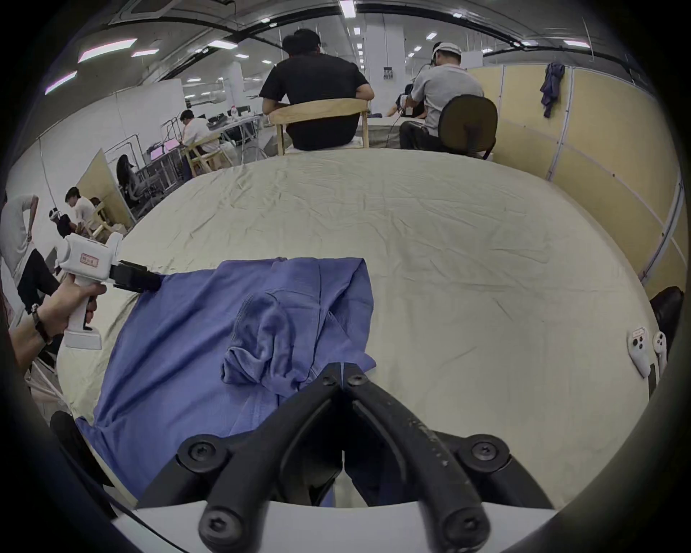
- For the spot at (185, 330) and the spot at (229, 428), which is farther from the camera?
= spot at (185, 330)
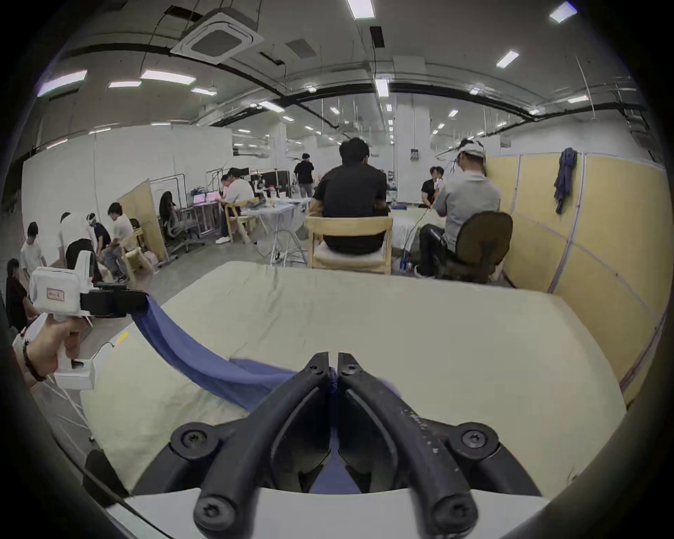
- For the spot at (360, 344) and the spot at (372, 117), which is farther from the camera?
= spot at (372, 117)
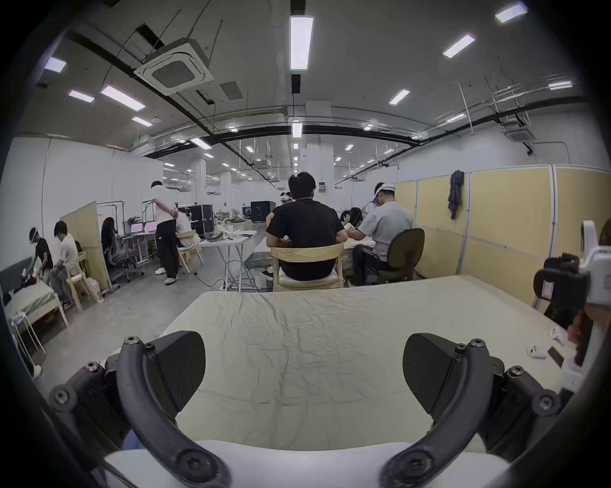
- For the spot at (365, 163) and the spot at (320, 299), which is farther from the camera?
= spot at (365, 163)
